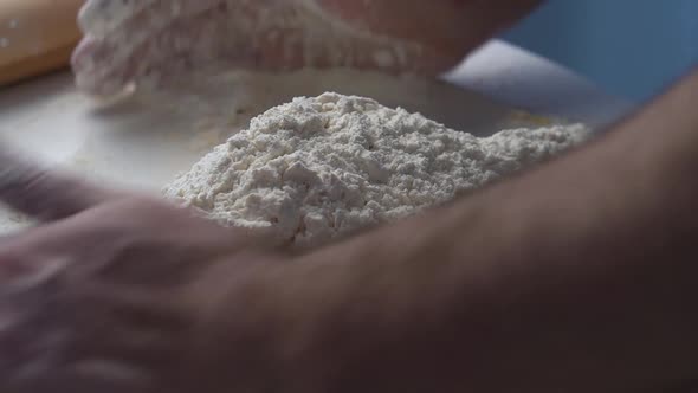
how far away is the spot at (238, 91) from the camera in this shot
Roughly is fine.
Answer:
Roughly 93 centimeters from the viewpoint.
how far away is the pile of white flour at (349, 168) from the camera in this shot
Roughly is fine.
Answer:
Roughly 73 centimeters from the viewpoint.
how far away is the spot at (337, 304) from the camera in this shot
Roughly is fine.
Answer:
Roughly 53 centimeters from the viewpoint.
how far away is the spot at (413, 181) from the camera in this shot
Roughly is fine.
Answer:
Roughly 73 centimeters from the viewpoint.
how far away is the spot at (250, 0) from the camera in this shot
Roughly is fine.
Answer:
Roughly 93 centimeters from the viewpoint.
